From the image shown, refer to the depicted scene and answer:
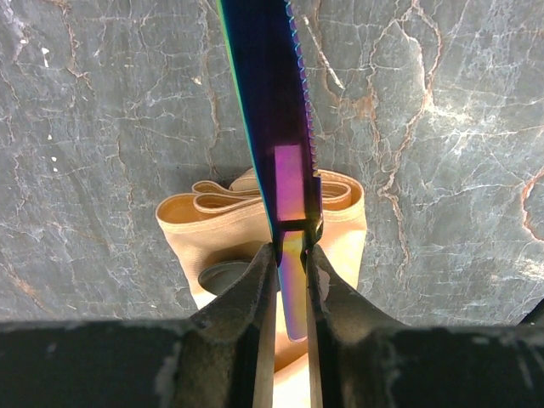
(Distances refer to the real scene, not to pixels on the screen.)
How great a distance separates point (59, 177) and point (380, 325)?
21.3 centimetres

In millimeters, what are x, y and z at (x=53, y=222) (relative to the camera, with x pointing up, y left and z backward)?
(-12, 140, -245)

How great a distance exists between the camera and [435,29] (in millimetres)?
139

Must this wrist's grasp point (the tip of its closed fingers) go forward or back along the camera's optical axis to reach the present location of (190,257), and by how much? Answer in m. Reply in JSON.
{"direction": "forward", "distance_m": 0.047}

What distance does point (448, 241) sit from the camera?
191mm

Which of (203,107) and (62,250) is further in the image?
(62,250)

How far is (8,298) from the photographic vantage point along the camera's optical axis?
0.305 m

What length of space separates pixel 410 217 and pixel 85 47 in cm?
17.8

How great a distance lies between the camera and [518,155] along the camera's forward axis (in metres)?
0.159

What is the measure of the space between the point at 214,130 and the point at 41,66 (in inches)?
3.49

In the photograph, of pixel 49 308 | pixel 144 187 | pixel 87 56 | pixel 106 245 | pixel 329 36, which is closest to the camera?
pixel 329 36

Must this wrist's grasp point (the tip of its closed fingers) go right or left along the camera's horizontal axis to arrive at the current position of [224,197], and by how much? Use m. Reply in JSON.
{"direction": "left", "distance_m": 0.031}

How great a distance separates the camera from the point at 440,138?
0.531 feet

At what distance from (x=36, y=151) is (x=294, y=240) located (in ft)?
0.548

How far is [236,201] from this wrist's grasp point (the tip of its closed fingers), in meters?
0.046

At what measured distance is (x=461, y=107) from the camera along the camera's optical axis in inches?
6.01

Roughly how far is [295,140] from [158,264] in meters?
0.167

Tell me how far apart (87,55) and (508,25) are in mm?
181

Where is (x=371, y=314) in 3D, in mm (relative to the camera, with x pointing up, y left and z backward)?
(-24, -22, -78)

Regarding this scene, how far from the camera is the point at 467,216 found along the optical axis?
0.181 m

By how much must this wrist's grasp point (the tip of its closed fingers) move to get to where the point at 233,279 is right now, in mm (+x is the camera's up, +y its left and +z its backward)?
(-21, 29, -51)

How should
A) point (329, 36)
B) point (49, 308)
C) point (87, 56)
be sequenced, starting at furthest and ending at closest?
point (49, 308) → point (87, 56) → point (329, 36)

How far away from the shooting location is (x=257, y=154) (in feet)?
0.387

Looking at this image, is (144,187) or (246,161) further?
(144,187)

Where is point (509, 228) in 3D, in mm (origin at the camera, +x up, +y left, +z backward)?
(-12, -122, -179)

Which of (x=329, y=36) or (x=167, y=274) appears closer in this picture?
(x=329, y=36)

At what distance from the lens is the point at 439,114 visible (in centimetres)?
15.6
